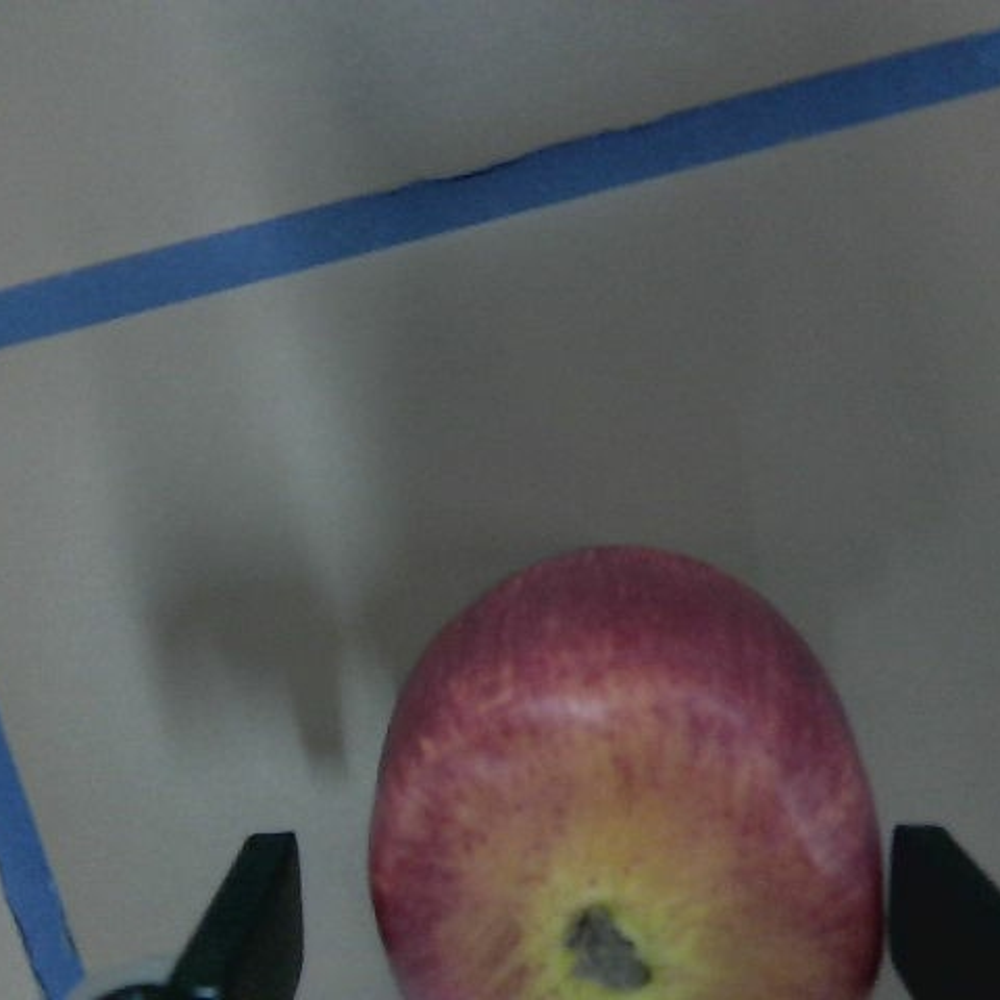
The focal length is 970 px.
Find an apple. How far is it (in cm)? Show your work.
Pixel: (626, 784)
Edges: (380, 773), (865, 773)
Size in the image = 865 - 380 = 485 px
Actual size ≈ 7.0 cm
Distance = focal length · actual size / size in the image = 970 · 7.0 / 485 = 14.0 cm
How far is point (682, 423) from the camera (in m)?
0.180
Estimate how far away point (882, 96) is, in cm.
17.3
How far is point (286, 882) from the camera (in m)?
0.138
